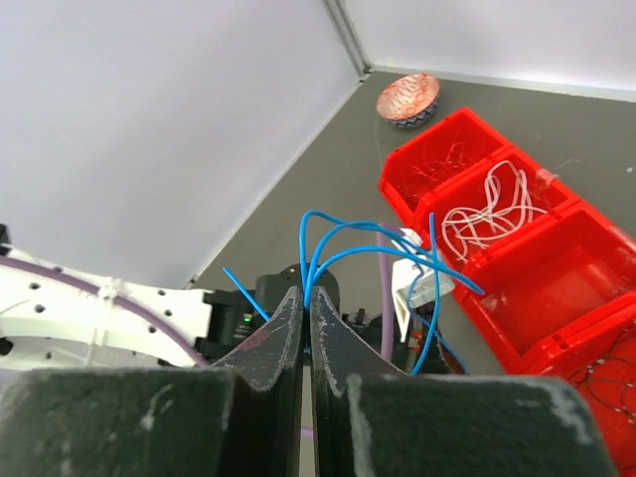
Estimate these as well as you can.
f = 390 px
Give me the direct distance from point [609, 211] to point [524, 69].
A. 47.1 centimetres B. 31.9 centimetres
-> B
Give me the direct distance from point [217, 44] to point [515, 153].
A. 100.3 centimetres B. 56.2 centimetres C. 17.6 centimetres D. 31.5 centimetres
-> B
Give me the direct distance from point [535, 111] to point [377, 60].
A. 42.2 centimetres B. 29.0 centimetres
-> A
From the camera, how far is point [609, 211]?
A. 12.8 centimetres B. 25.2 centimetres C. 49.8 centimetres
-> C
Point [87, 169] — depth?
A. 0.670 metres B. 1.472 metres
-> A
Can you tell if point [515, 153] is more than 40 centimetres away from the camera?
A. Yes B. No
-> A
